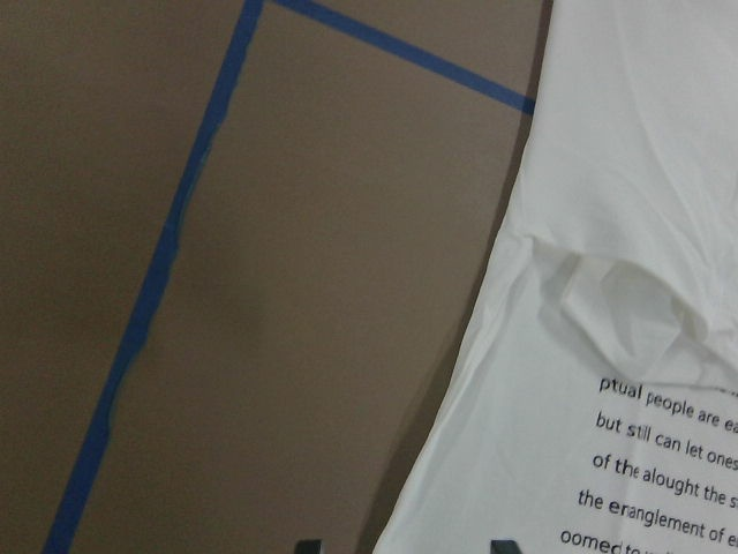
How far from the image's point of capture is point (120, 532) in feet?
0.766

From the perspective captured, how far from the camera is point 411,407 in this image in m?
0.277

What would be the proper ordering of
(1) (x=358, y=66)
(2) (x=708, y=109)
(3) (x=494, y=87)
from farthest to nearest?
(2) (x=708, y=109), (3) (x=494, y=87), (1) (x=358, y=66)

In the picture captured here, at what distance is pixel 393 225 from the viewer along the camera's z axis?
28.3cm

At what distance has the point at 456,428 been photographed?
281mm

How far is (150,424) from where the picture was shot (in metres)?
0.241

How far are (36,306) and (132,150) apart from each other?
8.1 centimetres

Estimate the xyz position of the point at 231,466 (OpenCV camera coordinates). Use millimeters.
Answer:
(-64, 87, 249)

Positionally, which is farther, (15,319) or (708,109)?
(708,109)

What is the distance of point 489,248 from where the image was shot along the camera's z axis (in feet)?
0.979

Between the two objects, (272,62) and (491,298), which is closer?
(272,62)

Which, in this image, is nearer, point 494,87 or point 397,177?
point 397,177

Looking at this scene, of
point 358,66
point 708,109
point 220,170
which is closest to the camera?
point 220,170

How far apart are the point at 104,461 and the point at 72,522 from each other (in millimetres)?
27

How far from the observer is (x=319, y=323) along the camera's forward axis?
0.267 meters

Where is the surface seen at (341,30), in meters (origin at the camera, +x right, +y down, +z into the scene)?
(-0.015, -0.133, 0.285)

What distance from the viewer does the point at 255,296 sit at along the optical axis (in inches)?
10.21

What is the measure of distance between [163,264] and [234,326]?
0.142 feet

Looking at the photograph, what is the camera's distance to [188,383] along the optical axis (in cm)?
24.7

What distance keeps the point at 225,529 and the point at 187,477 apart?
0.030m

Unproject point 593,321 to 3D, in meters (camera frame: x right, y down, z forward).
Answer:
(0.130, 0.024, 0.312)

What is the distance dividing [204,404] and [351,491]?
83 mm

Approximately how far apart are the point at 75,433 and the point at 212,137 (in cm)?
14.7
